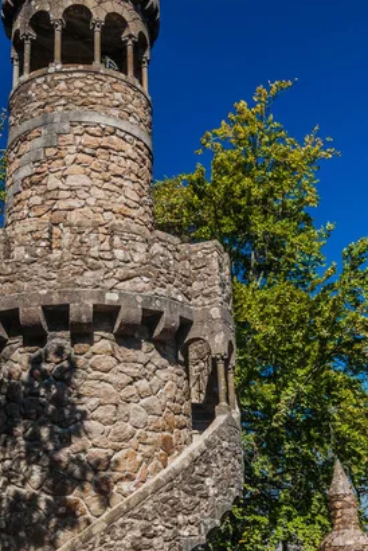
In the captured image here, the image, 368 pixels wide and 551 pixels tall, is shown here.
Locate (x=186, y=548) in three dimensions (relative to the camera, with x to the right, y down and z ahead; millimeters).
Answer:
(25, 3313, 7999)

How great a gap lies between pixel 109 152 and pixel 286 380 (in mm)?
7904

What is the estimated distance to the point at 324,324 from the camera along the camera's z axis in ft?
54.1

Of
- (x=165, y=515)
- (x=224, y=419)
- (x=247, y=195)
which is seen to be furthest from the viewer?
(x=247, y=195)

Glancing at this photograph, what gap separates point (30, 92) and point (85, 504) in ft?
21.7

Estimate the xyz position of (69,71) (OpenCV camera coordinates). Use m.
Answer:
(-1.87, -3.32, 10.97)

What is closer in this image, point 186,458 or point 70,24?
point 186,458

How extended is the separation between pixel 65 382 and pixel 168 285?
6.57ft

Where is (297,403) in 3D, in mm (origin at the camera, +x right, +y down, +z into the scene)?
(2797, 3161, 16307)

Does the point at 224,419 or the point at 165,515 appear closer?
the point at 165,515

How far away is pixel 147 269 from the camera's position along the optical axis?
9.39 meters

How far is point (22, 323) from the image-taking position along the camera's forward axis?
8.96 meters

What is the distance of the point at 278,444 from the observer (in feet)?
53.8

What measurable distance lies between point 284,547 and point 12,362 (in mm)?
9478

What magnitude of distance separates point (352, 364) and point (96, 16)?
11160mm

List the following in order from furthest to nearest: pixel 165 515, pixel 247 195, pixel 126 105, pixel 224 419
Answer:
pixel 247 195 > pixel 126 105 > pixel 224 419 > pixel 165 515

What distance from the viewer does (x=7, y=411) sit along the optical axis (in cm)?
909

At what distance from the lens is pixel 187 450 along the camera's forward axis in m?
8.49

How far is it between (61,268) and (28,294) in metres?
0.56

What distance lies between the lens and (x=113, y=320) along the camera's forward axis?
30.3ft

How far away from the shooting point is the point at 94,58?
1116 centimetres

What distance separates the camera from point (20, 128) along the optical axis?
10933mm

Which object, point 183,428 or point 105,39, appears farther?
point 105,39
